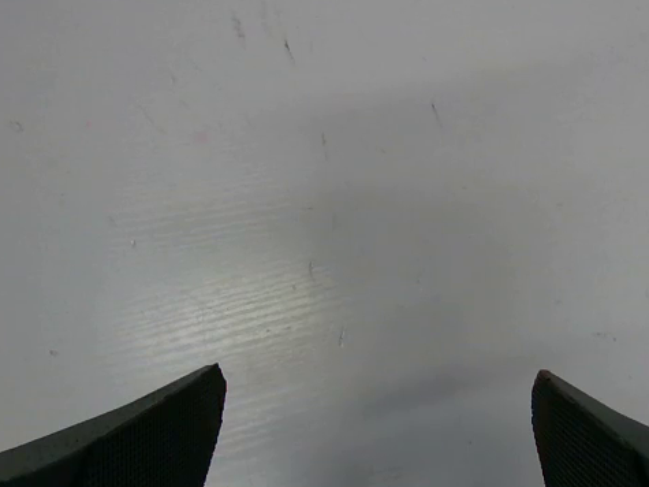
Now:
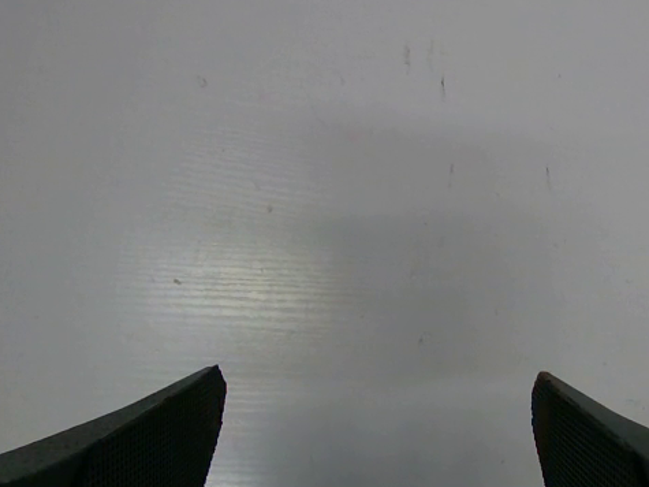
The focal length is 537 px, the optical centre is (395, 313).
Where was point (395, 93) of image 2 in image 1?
[236, 74]
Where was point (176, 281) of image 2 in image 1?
[52, 352]
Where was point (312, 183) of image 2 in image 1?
[171, 202]
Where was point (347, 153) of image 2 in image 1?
[201, 157]
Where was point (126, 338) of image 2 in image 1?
[15, 430]
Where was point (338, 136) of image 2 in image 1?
[185, 141]
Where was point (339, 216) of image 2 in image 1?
[211, 229]
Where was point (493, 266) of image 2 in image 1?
[400, 231]
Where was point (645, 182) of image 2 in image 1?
[549, 87]
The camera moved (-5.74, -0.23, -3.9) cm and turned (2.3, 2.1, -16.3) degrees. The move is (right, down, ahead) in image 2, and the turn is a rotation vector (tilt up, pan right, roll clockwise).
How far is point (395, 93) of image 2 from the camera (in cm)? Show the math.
In image 1: (236, 74)
Lens distortion: small
Without the rotation = (236, 74) rotated by (-2.3, -2.1, 16.3) degrees = (288, 60)
Shift in x = 288 − 395 = -107 px
Pixels from centre = 288 − 395 = -107 px
Depth = (focal length × move right − pixels from centre × move ahead) / shift = (537 × (-5.74) − (-107) × (-3.9)) / (-107) = (-3082.38 − 417.3) / (-107) = -3499.68 / (-107) = 32.7 cm
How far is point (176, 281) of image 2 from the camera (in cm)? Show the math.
In image 1: (52, 352)
Lens distortion: small
Without the rotation = (52, 352) rotated by (-2.3, -2.1, 16.3) degrees = (24, 271)
Shift in x = 24 − 176 = -152 px
Pixels from centre = 24 − 395 = -371 px
Depth = (focal length × move right − pixels from centre × move ahead) / shift = (537 × (-5.74) − (-371) × (-3.9)) / (-152) = (-3082.38 − 1446.9) / (-152) = -4529.28 / (-152) = 29.8 cm
